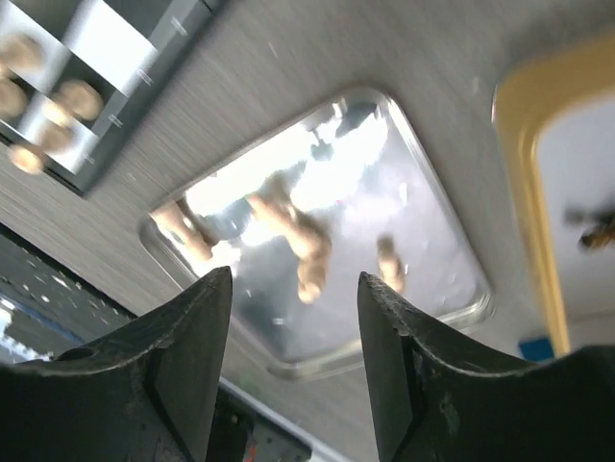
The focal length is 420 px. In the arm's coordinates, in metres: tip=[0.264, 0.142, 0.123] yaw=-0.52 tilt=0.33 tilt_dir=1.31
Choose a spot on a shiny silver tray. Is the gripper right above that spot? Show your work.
Shiny silver tray: at (338, 166)
Going straight down, the gripper lands at: (311, 163)
Offset right in the picture: about 0.015 m
Offset up in the picture: about 0.000 m
Picture right, in the arm's axes = (cos(yaw), sin(yaw)) = (cos(-0.52), sin(-0.52)) = (0.868, -0.497)
Picture up, in the arm's axes = (-sin(yaw), cos(yaw)) = (0.497, 0.868)
Move = offset right * picture right + offset up * picture up = 0.015 * (0.868, -0.497) + 0.000 * (0.497, 0.868) = (0.013, -0.007) m
Goal = tip + move = (0.264, 0.142) + (0.013, -0.007) = (0.277, 0.135) m
Length of the move = sqrt(0.013^2 + (-0.007)^2) = 0.015 m
Lined up (within 0.02 m)? 0.015 < 0.02, so yes
